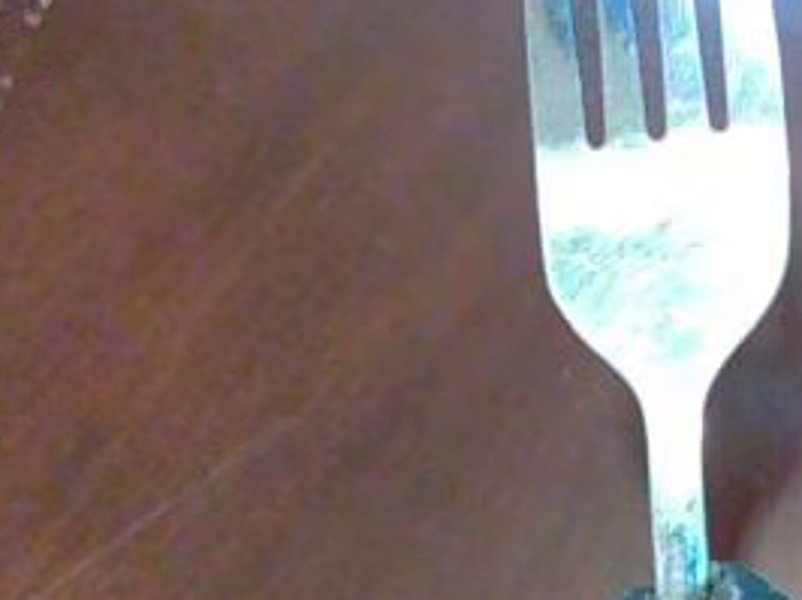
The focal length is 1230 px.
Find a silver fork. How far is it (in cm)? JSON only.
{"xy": [667, 230], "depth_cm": 11.4}
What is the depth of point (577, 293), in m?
0.11
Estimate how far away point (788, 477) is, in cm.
14.1
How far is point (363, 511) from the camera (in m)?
0.15
